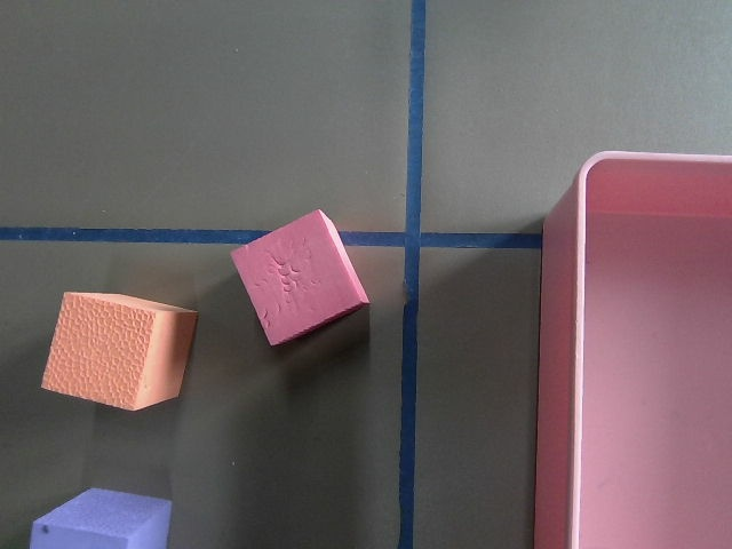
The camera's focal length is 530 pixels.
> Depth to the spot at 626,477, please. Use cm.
34.1 centimeters
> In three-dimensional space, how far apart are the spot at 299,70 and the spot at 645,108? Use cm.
24.1 centimeters
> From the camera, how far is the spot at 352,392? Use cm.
36.2 centimeters
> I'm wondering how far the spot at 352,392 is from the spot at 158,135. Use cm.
23.2 centimeters
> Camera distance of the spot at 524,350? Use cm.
35.4 centimeters
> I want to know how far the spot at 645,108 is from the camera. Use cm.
35.8 centimeters
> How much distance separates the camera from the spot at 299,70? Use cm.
37.9 centimeters
